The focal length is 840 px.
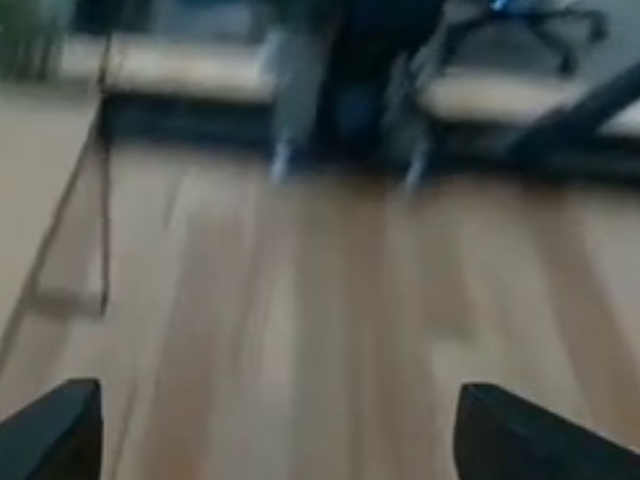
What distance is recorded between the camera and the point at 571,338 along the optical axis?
57.1 centimetres

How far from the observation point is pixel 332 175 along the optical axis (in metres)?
0.693

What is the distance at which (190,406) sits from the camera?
18.66 inches

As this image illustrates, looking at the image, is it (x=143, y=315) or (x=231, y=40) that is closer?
(x=143, y=315)

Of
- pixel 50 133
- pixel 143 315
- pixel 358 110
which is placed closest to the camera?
pixel 50 133

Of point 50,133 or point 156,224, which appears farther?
point 156,224

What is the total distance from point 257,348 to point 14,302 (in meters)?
0.229

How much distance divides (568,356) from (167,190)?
1.022ft

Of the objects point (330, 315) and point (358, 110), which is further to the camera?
point (358, 110)

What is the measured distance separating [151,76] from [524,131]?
33.0 centimetres

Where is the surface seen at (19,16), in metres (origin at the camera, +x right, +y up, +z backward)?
(-0.193, 0.143, -0.523)

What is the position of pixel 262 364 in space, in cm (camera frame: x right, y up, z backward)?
(-3.6, -7.6, -51.0)

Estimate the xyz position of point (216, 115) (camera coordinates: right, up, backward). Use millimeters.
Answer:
(-91, 106, -719)

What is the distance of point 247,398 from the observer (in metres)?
0.485

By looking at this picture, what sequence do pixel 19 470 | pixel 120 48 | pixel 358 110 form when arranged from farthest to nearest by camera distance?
pixel 120 48 > pixel 358 110 > pixel 19 470

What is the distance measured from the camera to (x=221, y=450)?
45.2cm

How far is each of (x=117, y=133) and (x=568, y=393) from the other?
40.3 cm

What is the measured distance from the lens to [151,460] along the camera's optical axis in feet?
1.441

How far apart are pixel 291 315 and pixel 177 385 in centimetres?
9.8

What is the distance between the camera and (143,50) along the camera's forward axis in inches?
32.29

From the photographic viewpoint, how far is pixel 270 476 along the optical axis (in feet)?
1.457

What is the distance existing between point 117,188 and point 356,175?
0.635 ft

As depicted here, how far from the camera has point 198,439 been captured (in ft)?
1.495
